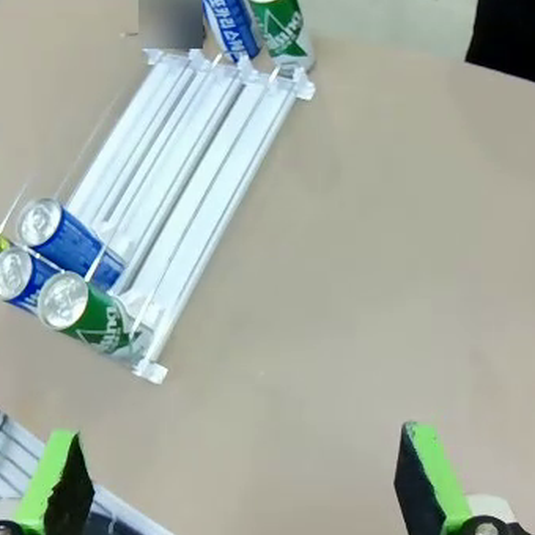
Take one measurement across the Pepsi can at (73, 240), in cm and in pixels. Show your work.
Actual span ≈ 4.7 cm
Edge pixels: (55, 263), (85, 227)
Apparent span = √((85 - 55)² + (263 - 227)²) = 47 px
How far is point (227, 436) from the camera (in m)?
0.535
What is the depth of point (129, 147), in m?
0.691
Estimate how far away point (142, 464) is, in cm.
54.7
